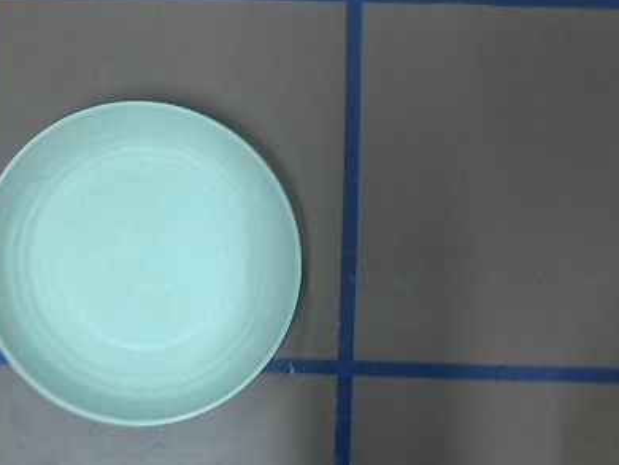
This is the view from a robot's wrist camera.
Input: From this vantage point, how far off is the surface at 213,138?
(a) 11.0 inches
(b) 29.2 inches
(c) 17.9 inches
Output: (c)
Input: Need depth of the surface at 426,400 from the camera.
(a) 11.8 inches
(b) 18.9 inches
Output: (b)
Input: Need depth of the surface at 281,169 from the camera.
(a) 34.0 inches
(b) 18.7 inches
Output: (b)
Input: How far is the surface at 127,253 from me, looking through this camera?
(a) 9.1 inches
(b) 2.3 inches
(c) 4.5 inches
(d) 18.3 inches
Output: (d)
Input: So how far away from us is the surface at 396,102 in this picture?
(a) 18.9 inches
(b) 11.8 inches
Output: (a)
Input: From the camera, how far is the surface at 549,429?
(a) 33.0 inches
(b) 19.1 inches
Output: (b)
